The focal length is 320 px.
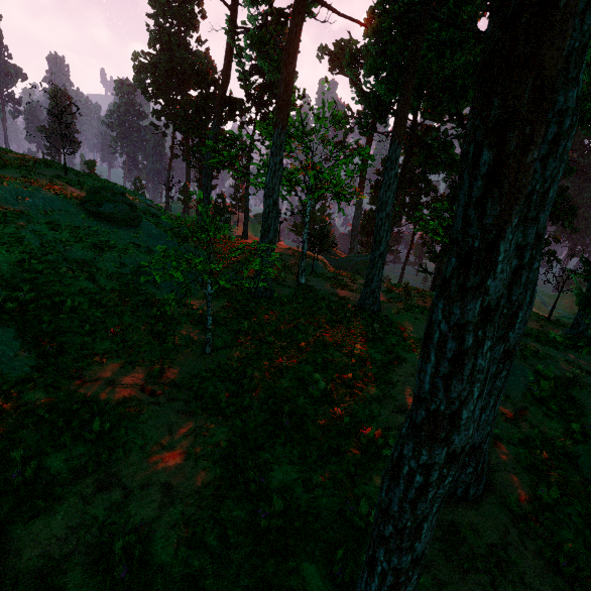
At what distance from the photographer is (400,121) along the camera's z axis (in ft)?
54.6

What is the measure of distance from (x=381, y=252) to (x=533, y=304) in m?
12.4

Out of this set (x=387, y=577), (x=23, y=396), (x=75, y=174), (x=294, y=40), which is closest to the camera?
(x=387, y=577)

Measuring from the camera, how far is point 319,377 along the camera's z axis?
34.9ft

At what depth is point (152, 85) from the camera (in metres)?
55.8

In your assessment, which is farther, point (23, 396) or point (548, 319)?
point (548, 319)

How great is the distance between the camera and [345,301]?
66.3ft

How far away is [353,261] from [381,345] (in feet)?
103

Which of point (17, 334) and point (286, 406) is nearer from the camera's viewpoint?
point (286, 406)

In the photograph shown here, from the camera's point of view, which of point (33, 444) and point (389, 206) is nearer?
point (33, 444)

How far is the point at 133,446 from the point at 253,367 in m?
4.78

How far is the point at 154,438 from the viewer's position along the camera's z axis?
24.9 feet

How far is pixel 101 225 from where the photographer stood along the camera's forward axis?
1740cm

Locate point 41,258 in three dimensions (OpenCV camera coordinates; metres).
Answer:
(-9.71, -1.41, 12.30)

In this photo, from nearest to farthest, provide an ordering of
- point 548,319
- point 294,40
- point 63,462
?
point 63,462 → point 294,40 → point 548,319

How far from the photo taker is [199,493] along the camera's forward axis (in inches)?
251

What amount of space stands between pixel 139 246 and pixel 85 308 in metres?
6.92

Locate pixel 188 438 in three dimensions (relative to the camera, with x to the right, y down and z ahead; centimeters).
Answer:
(-258, 344, 779)

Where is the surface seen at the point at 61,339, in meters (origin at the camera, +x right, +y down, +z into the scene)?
(-7.33, 1.37, 10.07)

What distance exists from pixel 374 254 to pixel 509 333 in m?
12.6

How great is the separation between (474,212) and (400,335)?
1408 cm

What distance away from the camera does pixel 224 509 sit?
6.13 metres

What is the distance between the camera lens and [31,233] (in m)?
14.1
